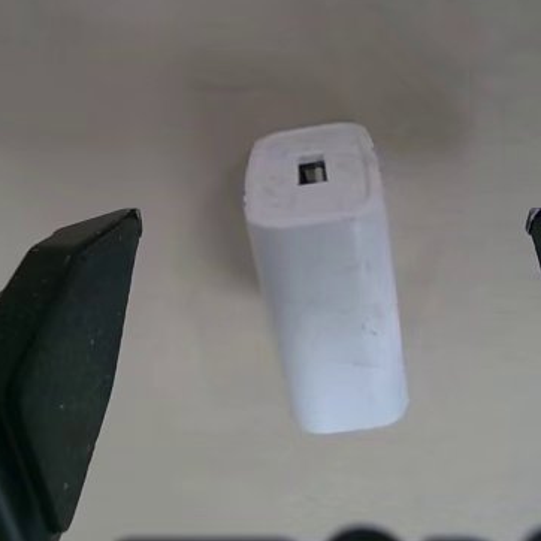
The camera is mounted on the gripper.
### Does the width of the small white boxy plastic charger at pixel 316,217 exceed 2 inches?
No.

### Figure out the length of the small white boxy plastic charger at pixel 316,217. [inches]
Roughly 2.2 inches.

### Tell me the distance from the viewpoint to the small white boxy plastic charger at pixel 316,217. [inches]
Roughly 3.6 inches.

